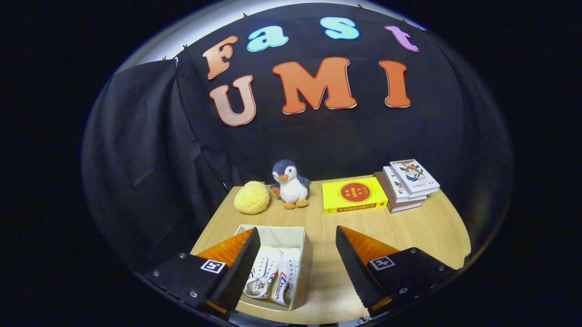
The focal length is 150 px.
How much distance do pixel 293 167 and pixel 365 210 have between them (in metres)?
0.351

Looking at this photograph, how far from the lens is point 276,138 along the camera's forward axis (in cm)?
79.4

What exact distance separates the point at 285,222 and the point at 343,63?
83.7 centimetres

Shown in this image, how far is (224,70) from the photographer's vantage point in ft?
1.960

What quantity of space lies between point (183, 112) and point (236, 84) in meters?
0.484

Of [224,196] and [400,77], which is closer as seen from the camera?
[400,77]

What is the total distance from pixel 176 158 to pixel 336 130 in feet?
3.340

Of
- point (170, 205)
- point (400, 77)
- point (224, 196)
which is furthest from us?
point (224, 196)

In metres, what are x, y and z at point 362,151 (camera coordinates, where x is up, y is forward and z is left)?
(0.113, 0.726, -0.347)

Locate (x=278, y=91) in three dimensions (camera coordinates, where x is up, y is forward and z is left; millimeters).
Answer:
(443, 634, 87)

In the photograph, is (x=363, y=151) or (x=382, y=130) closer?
(x=382, y=130)

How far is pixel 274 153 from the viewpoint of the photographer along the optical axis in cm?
85.2

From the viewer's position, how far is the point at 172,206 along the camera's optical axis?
700 millimetres

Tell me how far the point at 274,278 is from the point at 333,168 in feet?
2.235

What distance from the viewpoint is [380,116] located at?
601 millimetres

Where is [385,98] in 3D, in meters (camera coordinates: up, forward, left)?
(0.390, 0.543, -0.430)

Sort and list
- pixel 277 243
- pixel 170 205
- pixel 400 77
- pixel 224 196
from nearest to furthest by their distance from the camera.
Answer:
pixel 277 243 → pixel 400 77 → pixel 170 205 → pixel 224 196

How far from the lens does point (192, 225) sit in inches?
33.25

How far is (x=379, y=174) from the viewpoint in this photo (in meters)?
0.655

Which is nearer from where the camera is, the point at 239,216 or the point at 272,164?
the point at 239,216

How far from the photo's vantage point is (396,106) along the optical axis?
1.800 ft

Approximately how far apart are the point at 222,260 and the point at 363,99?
769mm

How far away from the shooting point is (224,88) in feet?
2.188
